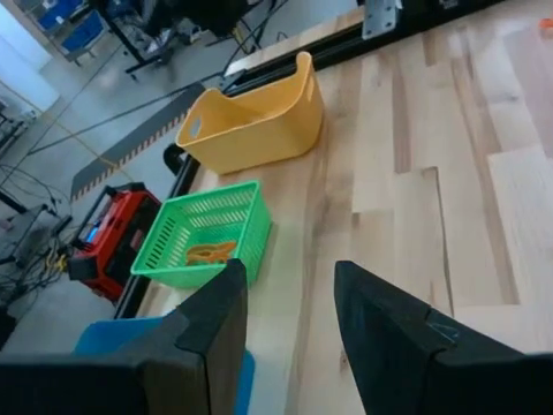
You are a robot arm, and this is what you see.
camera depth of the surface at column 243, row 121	62.2 cm.
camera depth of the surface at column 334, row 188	43.5 cm.
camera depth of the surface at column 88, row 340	37.6 cm.
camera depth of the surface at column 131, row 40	459.7 cm.
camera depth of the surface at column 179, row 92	340.2 cm.
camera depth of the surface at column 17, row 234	280.0 cm.
